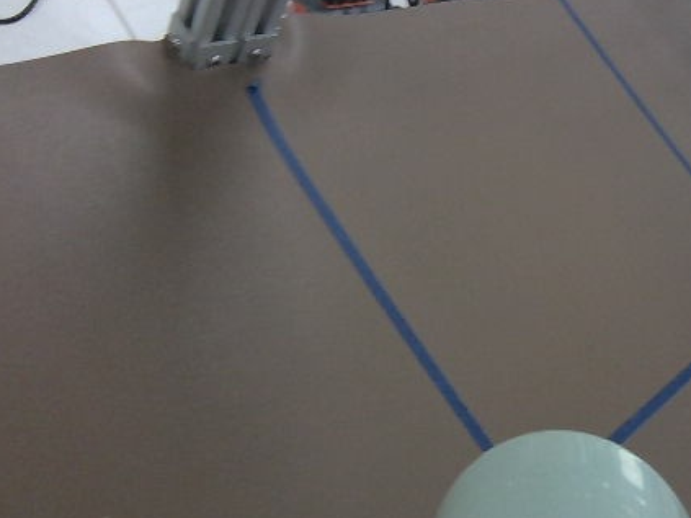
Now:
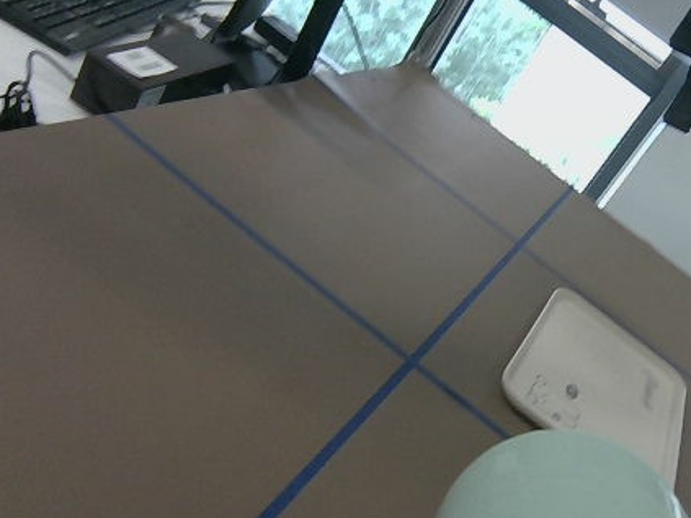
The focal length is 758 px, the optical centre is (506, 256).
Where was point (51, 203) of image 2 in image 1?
[510, 73]
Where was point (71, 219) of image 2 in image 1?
[523, 91]
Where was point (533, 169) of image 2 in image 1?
out of view
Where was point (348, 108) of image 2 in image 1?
out of view
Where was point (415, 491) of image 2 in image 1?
out of view
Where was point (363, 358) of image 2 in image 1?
out of view
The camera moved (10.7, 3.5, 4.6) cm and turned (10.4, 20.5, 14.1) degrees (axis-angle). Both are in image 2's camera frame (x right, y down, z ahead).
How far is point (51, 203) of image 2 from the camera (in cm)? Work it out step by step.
Same point in image 1: (510, 73)
Lens distortion: small
Corrected for the turn = (510, 73) rotated by (-10.4, -20.5, -14.1) degrees = (202, 245)
Shift in x = 202 - 51 = 151 px
Pixels from centre = 202 - 506 = -304 px
Depth = (focal length * move right - pixels from centre * move ahead) / shift = (758 * 10.7 - (-304) * 4.6) / 151 = (8110.6 - (-1398.4)) / 151 = 9509 / 151 = 63.0 cm
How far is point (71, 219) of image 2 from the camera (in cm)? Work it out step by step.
Same point in image 1: (523, 91)
Lens distortion: small
Corrected for the turn = (523, 91) rotated by (-10.4, -20.5, -14.1) degrees = (220, 261)
Shift in x = 220 - 71 = 149 px
Pixels from centre = 220 - 506 = -286 px
Depth = (focal length * move right - pixels from centre * move ahead) / shift = (758 * 10.7 - (-286) * 4.6) / 149 = (8110.6 - (-1315.6)) / 149 = 9426.2 / 149 = 63.3 cm
